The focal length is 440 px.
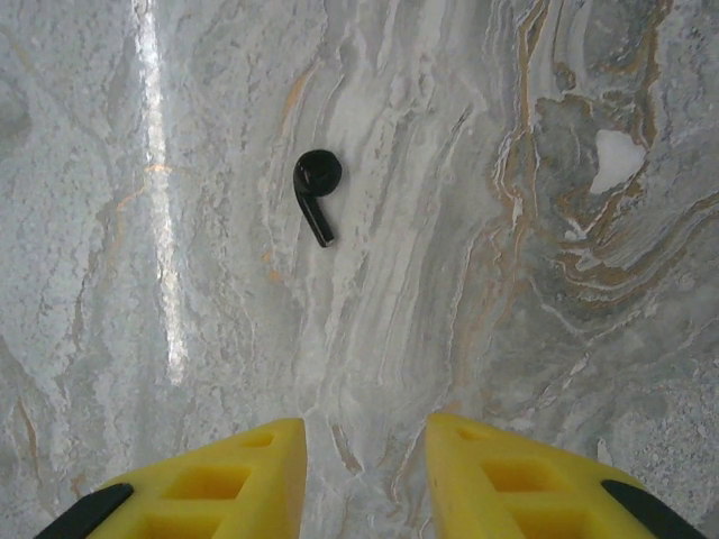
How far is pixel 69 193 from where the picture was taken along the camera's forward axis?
0.16 metres

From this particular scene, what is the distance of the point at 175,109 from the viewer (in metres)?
0.15

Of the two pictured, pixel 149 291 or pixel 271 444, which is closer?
pixel 271 444

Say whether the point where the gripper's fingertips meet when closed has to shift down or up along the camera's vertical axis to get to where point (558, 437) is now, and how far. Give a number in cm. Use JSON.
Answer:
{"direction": "down", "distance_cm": 3.2}

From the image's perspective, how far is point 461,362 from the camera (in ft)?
0.55

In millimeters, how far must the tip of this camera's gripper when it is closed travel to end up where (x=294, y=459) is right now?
18

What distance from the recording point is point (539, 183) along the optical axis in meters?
0.15

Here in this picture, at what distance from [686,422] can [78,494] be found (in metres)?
0.25

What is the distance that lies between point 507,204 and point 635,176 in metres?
0.04

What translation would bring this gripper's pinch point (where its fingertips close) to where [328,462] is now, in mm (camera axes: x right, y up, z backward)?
(-14, -44, -87)

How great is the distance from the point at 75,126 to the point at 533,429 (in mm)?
205

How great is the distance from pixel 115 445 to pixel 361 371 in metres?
0.11

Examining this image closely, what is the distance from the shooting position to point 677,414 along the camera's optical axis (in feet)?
0.56

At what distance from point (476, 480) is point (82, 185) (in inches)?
6.37

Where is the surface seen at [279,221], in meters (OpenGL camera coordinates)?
(-0.029, 0.017, -0.158)

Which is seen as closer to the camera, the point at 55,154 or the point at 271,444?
the point at 271,444

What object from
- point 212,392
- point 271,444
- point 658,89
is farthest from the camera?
point 212,392

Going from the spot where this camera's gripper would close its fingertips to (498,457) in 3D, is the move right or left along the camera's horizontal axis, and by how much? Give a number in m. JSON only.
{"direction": "right", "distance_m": 0.021}

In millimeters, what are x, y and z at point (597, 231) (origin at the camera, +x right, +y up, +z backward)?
(85, 14, -157)

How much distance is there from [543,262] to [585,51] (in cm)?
7.2

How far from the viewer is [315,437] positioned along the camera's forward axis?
178 millimetres

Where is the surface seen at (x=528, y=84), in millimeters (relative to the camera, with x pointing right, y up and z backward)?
(56, 62, -146)

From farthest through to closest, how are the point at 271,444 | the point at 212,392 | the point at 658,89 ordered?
the point at 212,392 → the point at 658,89 → the point at 271,444

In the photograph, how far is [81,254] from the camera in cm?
16.2

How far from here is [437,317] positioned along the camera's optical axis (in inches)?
6.50

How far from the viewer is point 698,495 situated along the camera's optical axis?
18.0 centimetres
